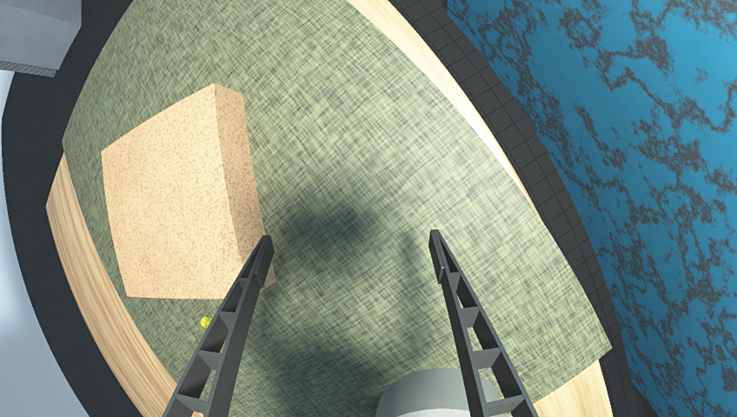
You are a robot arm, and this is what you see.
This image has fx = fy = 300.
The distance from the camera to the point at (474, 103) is 73.3 centimetres.
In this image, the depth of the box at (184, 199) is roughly 19.2 centimetres.
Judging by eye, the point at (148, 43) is 23.7 centimetres from the camera.
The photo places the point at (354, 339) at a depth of 21.7 centimetres.
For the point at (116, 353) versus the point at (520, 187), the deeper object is the point at (116, 353).
